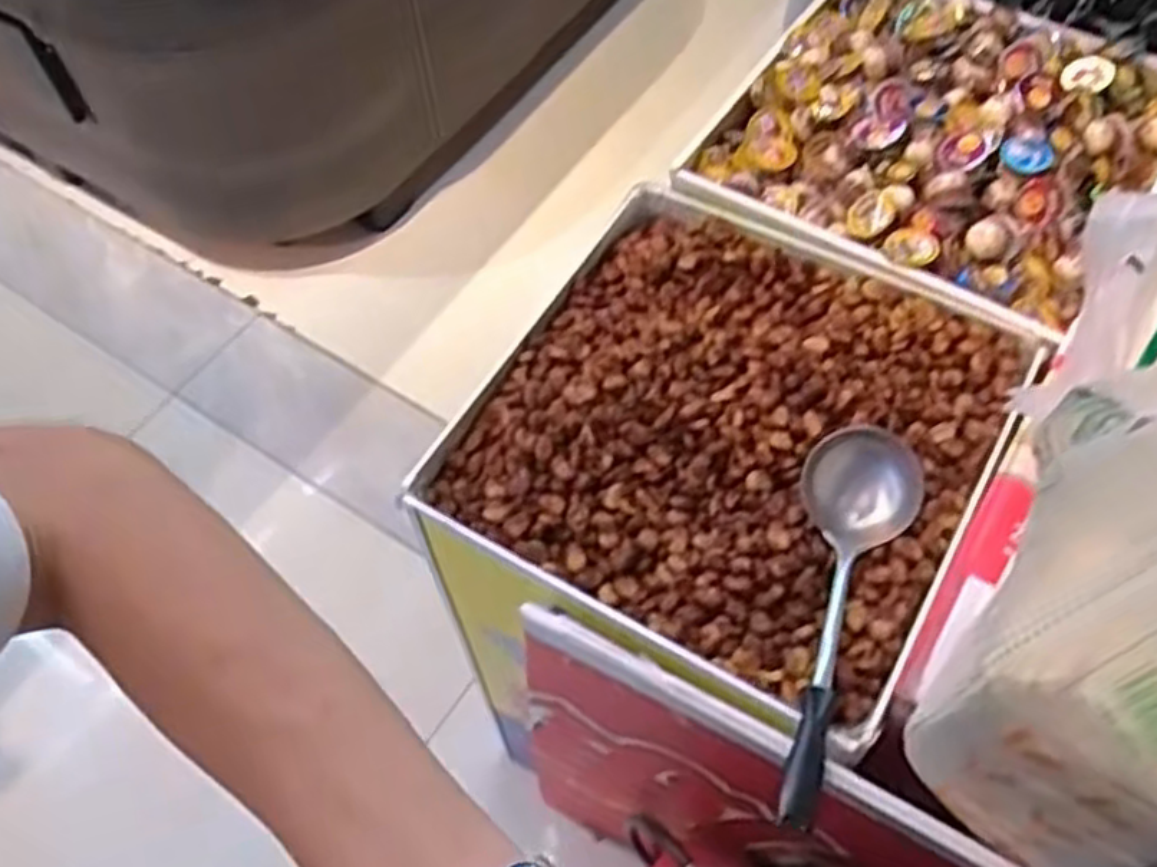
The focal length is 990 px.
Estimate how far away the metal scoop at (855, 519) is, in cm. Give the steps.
Opposite edges: (835, 430), (806, 828)
True span ~ 29.3 cm
Span in the image = sqrt((835 - 806)**2 + (828 - 430)**2) = 399 px
Distance = focal length * true span / span in the image = 990 * 29.3 / 399 = 72.7 cm
